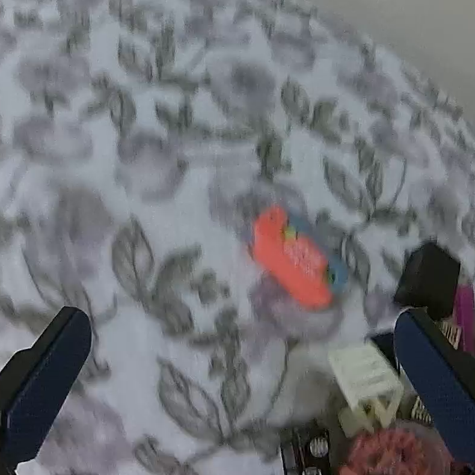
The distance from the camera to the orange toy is 0.223 meters.
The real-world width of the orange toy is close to 0.036 meters.
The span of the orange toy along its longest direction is 0.070 meters.
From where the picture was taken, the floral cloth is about 0.240 meters away.
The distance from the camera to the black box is 0.232 meters.
